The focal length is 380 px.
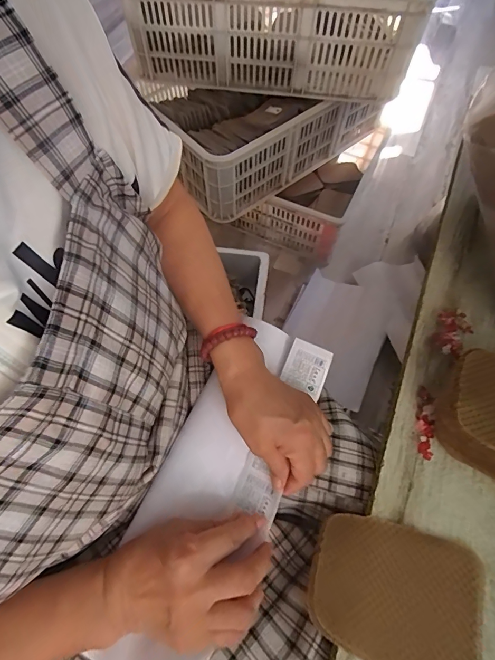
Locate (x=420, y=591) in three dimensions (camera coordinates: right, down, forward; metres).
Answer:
(0.136, 0.206, 0.331)

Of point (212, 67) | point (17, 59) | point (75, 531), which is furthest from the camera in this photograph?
point (212, 67)

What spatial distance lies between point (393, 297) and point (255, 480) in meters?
0.77

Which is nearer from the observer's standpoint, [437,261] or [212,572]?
[212,572]

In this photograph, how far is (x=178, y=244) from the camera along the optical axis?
357 millimetres

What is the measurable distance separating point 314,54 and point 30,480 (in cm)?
88.5

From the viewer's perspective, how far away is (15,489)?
0.652ft

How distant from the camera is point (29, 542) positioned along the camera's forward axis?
22.0 centimetres

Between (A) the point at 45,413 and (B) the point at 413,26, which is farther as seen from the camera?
(B) the point at 413,26

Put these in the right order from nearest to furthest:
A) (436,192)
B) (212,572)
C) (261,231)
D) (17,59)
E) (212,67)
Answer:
1. (17,59)
2. (212,572)
3. (212,67)
4. (261,231)
5. (436,192)

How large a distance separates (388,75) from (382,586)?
872 mm

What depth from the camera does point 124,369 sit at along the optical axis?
0.768 ft

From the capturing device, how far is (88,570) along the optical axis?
0.31 m

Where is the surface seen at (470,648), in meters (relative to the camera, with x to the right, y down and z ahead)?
(0.165, 0.236, 0.317)

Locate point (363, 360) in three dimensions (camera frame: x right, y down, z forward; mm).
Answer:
(293, 72, 996)

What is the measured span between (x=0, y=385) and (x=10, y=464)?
42 mm

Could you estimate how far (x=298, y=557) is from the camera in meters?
0.39

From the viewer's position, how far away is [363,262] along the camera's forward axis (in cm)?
109.2

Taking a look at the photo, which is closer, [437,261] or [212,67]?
[437,261]

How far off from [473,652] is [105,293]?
14.80 inches

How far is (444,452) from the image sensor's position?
37.5 cm

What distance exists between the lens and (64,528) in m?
0.24

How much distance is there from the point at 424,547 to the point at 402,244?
3.149ft
